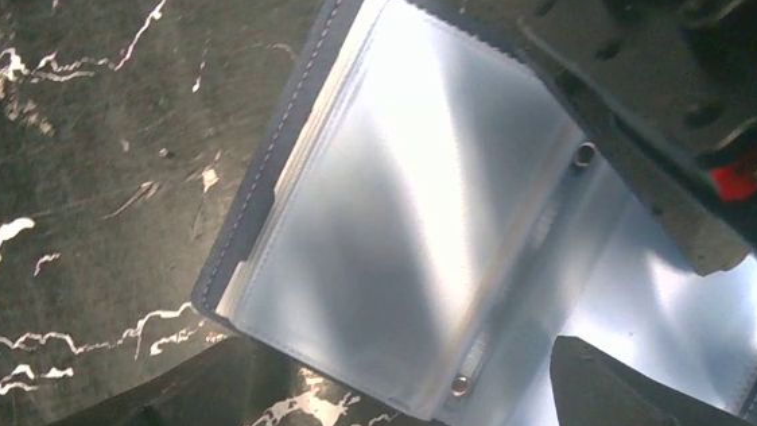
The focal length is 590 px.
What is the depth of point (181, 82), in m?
0.159
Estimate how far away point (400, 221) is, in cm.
16.5
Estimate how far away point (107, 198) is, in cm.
16.3
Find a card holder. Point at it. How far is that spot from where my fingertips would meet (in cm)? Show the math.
Where the fingertips would meet: at (377, 342), depth ≈ 14.9 cm
Card holder: at (441, 239), depth ≈ 16.6 cm
Forward = object depth − fingertip depth = 16.6 − 14.9 = 1.7 cm
Right of the fingertips ≈ 1.7 cm
Down from the fingertips ≈ -2.7 cm
Distance = √(forward² + right² + down²) = √(1.7² + 1.7² + (-2.7)²) = 3.6 cm
